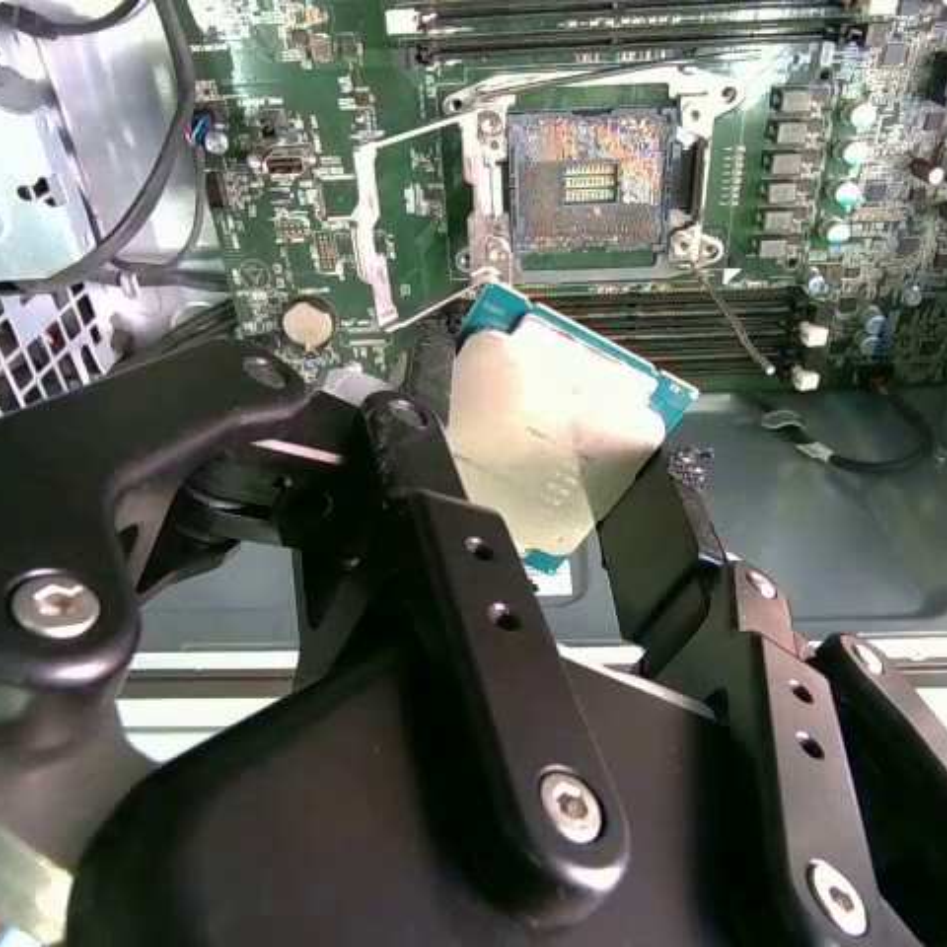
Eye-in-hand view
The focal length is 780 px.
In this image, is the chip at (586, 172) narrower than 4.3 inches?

yes

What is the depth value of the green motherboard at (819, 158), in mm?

The depth is 279 millimeters.

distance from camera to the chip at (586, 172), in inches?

It's 11.1 inches away.

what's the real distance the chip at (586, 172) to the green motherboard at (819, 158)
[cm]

Roughly 8.4 centimeters in a straight line.

